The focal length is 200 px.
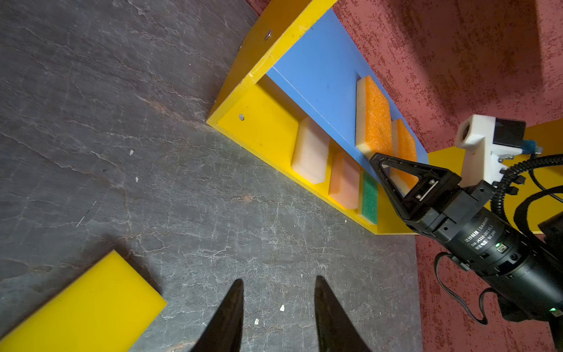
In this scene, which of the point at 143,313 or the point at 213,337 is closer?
the point at 213,337

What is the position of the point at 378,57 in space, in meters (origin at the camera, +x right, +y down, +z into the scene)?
(0.226, -0.250, 0.453)

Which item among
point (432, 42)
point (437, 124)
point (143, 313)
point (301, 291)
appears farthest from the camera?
point (437, 124)

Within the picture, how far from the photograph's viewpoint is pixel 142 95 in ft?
0.80

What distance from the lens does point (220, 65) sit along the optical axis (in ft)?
1.07

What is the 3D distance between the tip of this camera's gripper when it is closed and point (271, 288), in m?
0.24

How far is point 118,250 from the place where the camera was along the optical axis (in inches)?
7.86

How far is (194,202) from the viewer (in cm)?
25.7

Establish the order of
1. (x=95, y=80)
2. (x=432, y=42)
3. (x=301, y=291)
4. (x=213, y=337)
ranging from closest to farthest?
(x=213, y=337), (x=95, y=80), (x=301, y=291), (x=432, y=42)

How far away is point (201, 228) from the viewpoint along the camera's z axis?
256mm

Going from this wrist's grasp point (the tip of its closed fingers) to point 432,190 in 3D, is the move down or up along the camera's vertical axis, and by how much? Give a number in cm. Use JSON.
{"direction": "up", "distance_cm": 3.5}

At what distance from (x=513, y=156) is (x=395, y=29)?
324mm

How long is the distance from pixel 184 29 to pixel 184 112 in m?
0.13

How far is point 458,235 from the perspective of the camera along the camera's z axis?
20.1 centimetres

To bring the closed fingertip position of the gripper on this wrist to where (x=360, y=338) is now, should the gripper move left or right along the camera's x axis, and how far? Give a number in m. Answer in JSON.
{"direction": "right", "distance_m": 0.026}

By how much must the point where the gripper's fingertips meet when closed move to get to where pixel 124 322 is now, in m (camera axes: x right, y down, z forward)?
(-0.135, 0.070, 0.079)

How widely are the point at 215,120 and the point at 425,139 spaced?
0.64 meters

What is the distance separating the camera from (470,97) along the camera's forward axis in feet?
1.55

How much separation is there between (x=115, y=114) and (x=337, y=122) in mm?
258

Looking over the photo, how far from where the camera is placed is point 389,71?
47.1 centimetres

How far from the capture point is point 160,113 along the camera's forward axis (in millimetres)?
252

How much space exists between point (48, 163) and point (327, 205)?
16.29 inches

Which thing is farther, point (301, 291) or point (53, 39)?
point (301, 291)

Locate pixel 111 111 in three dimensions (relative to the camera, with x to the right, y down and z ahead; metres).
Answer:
(-0.186, -0.066, 0.220)

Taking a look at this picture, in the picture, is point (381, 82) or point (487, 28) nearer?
point (487, 28)

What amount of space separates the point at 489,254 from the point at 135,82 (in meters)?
0.42

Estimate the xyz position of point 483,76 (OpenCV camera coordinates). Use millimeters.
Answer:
(441, -199, 428)
